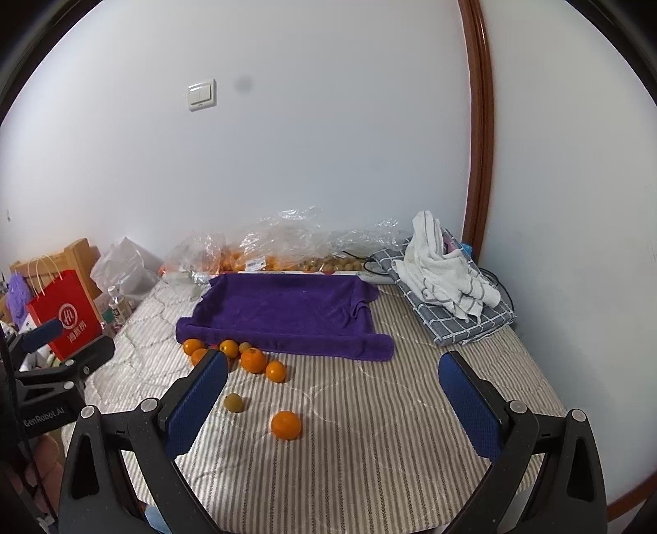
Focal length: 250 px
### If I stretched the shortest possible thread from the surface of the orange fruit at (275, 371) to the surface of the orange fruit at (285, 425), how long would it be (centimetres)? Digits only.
7.1

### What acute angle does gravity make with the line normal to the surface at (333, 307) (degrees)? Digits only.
4

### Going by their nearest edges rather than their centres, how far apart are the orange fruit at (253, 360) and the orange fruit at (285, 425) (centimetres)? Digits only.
9.8

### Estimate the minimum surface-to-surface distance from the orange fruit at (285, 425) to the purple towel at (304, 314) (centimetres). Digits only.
12.8

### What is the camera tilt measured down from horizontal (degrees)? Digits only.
27

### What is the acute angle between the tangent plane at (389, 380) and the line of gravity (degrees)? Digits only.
90

